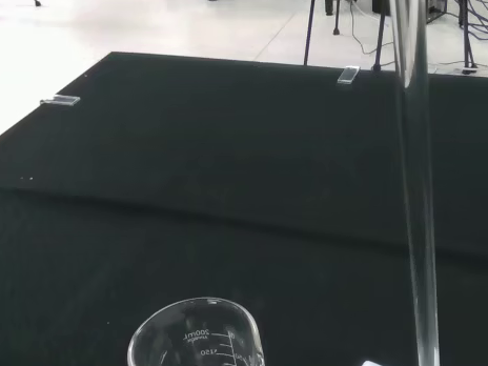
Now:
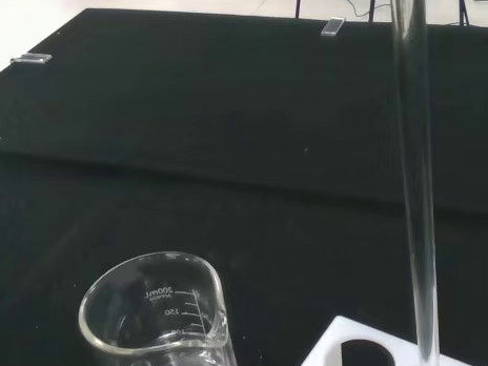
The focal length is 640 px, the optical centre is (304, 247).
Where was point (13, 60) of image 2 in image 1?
[42, 101]
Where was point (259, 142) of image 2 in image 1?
[280, 185]
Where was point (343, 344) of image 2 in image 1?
out of view
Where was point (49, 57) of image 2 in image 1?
[78, 99]
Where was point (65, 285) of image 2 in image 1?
[99, 322]
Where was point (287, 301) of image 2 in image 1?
[311, 341]
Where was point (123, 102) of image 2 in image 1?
[150, 144]
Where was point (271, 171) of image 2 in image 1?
[293, 214]
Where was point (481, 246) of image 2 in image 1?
out of view
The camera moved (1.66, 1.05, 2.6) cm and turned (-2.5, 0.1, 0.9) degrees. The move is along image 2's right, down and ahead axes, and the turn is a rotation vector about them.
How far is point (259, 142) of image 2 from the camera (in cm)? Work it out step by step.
In image 1: (280, 185)
Lens distortion: small
Corrected for the turn = (280, 185) rotated by (2.5, -0.1, -0.9) degrees = (278, 157)
Shift in x = 278 - 259 = 19 px
Pixels from centre = 278 - 304 = -26 px
Depth = (focal length * move right - pixels from centre * move ahead) / shift = (640 * 1.66 - (-26) * 2.6) / 19 = (1062.4 - (-67.6)) / 19 = 1130 / 19 = 59.5 cm
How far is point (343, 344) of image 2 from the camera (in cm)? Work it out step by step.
In image 1: out of view, so can't triangulate
Estimated depth ≈ 29.6 cm
